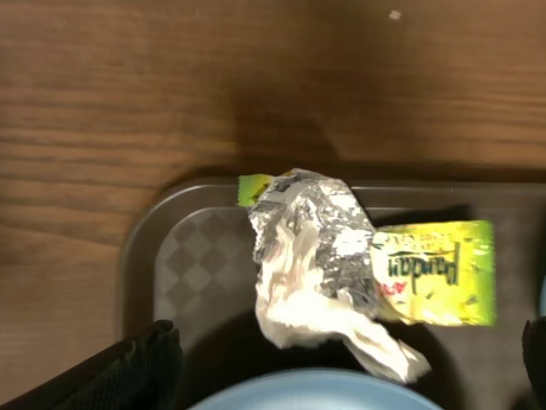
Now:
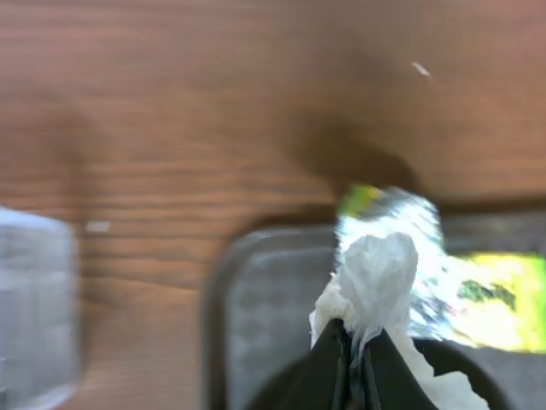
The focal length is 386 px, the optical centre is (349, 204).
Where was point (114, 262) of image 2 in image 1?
[8, 208]
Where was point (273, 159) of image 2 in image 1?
[214, 100]
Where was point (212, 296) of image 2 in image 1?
[134, 255]
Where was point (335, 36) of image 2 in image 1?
out of view
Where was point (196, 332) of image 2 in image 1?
[113, 294]
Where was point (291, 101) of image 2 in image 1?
[241, 32]
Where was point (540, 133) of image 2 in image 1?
[513, 99]
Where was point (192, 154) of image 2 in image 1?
[115, 85]
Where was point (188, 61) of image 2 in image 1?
out of view
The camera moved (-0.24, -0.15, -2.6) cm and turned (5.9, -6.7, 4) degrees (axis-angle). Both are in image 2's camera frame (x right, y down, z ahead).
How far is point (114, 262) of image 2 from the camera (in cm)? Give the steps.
Match in image 1: (8, 208)
Lens distortion: too large to triangulate
Depth: about 24.2 cm
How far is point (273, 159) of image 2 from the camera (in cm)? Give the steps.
Match in image 1: (214, 100)
Lens distortion: small
Corrected for the turn = (214, 100) rotated by (-5.9, 6.7, -4) degrees = (260, 152)
Disparity in x = 260 - 273 = -13 px
Pixels from centre = 260 - 349 = -89 px
Depth = (focal length * move right - pixels from centre * move ahead) / disparity = (386 * (-0.24) - (-89) * (-2.6)) / (-13) = (-92.64 - 231.4) / (-13) = -324.04 / (-13) = 24.9 cm
